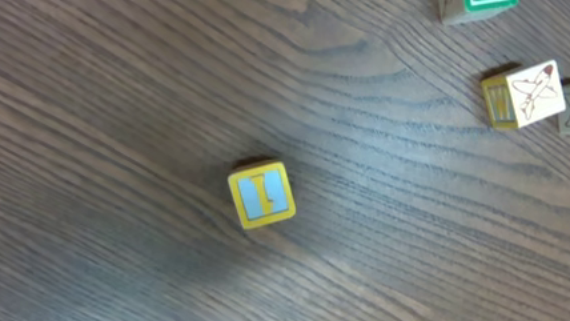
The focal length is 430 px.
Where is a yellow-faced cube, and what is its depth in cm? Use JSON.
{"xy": [259, 185], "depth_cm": 22.4}
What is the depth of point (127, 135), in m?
0.238
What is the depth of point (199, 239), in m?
0.255
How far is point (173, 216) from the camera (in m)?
0.250
